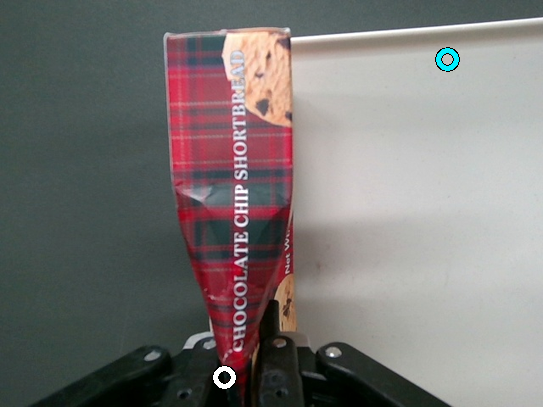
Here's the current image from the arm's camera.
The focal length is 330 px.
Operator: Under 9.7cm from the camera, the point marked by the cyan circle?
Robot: no
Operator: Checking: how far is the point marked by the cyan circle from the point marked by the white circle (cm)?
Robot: 20.2
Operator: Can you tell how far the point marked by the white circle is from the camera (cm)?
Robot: 9.7
